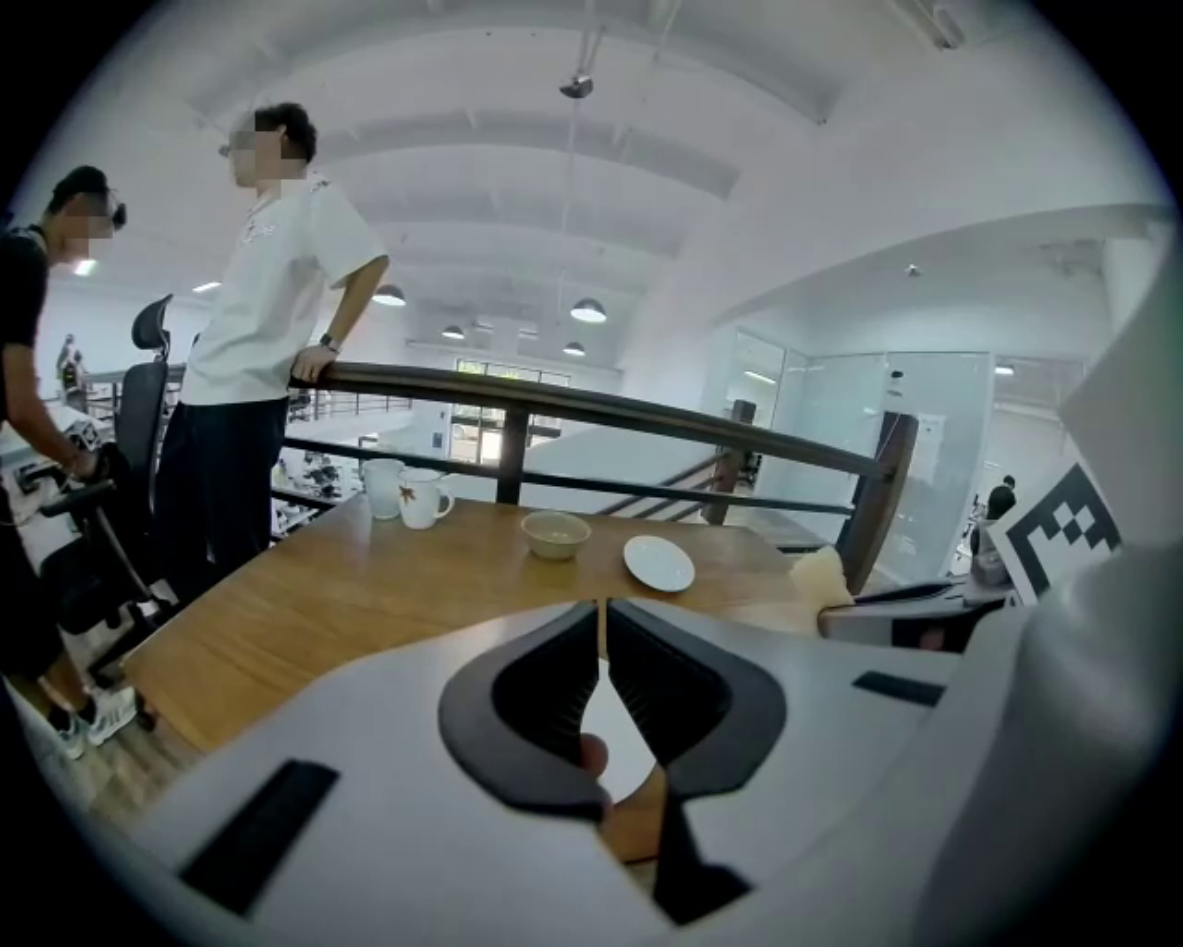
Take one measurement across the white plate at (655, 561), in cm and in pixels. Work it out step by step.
Actual size ≈ 13.3 cm
Edge pixels: (624, 546), (692, 580)
Size in pixels = √((692 − 624)² + (580 − 546)²) = 76 px
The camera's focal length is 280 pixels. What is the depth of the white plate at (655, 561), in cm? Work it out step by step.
Depth = focal length × actual size / size in pixels = 280 × 13.3 / 76 = 49.0 cm
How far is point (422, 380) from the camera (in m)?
0.571
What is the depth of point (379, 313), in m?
3.420
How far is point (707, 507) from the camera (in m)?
2.520
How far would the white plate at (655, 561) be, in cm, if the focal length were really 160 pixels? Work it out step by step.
Depth = focal length × actual size / size in pixels = 160 × 13.3 / 76 = 28.0 cm
